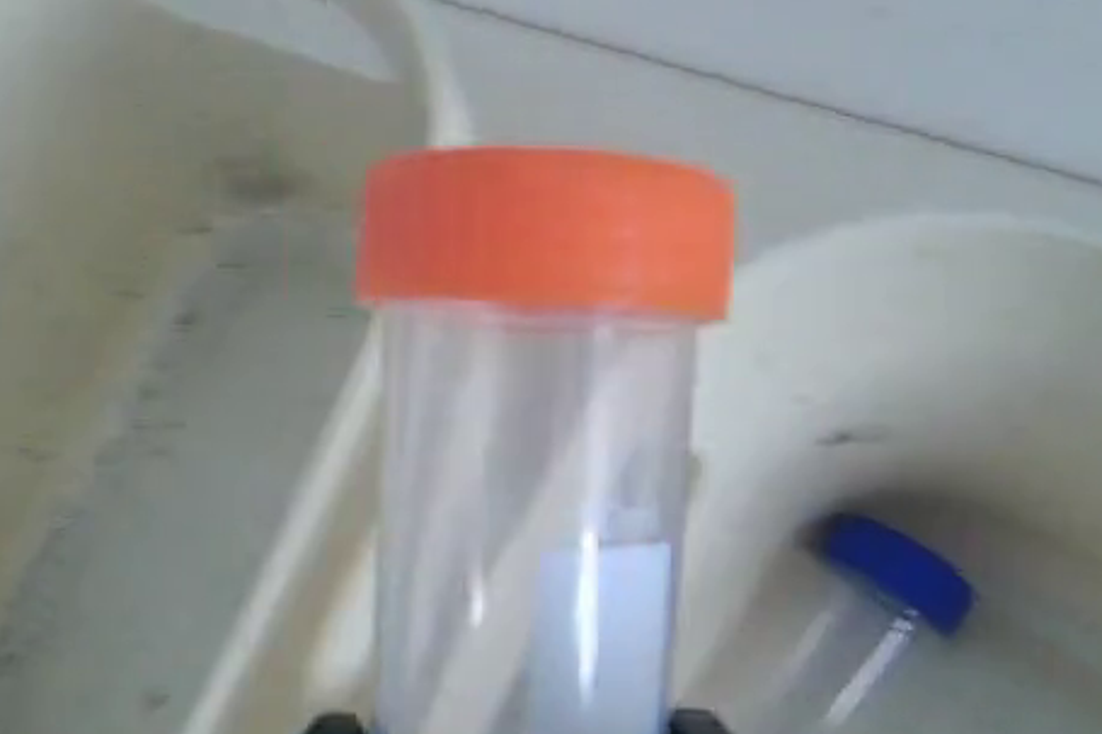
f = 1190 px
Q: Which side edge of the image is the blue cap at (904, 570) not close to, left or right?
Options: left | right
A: left
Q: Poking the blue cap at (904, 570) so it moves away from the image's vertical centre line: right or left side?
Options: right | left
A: left
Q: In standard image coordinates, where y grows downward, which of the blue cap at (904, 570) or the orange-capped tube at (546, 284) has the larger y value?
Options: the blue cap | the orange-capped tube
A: the blue cap
